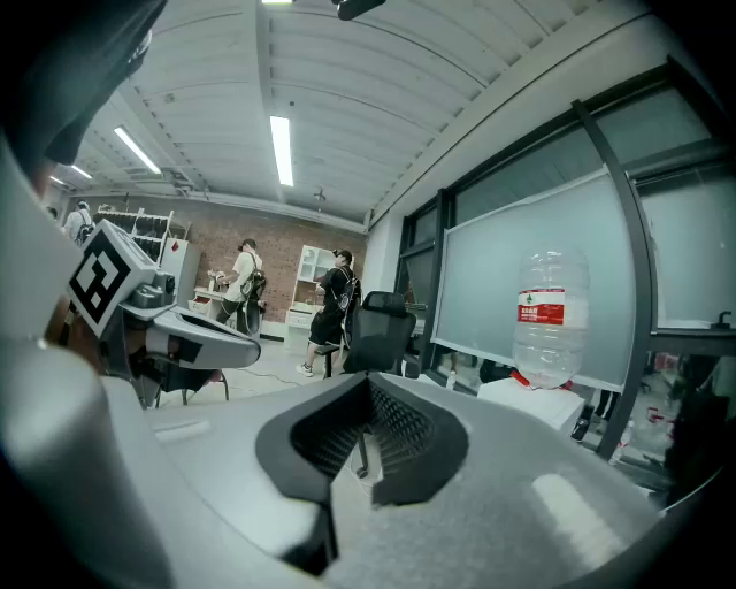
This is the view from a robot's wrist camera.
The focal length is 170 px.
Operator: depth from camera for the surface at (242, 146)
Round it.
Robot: 1.6 m.
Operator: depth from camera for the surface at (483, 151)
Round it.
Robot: 1.2 m.
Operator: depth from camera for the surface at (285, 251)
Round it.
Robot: 3.1 m.
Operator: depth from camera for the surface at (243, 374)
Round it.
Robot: 1.6 m.
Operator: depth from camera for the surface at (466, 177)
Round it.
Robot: 1.5 m.
